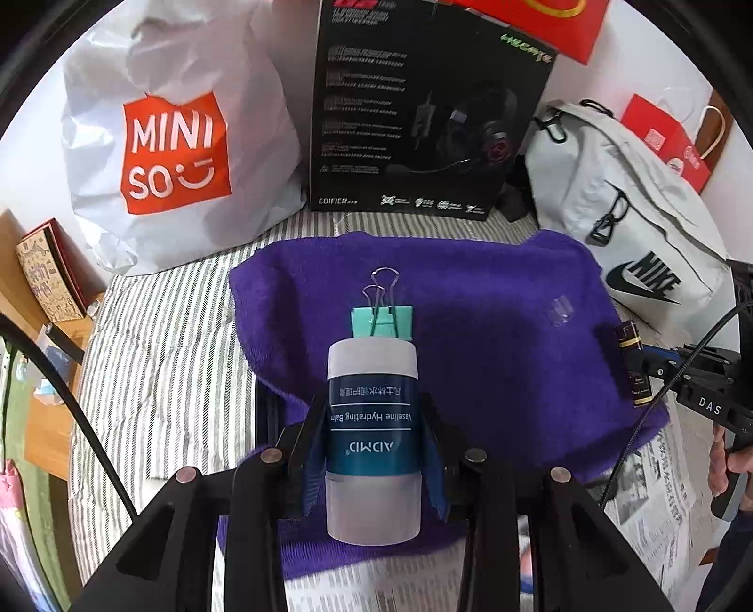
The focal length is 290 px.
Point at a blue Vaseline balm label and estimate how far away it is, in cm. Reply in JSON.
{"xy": [372, 415], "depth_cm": 8.7}
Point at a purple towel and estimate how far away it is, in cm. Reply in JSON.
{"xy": [521, 362], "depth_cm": 21.3}
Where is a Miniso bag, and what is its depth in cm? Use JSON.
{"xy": [181, 149], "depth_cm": 12.2}
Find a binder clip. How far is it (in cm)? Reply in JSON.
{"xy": [382, 319], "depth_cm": 19.9}
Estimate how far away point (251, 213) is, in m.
0.218
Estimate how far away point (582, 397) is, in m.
0.201
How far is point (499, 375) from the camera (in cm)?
20.5
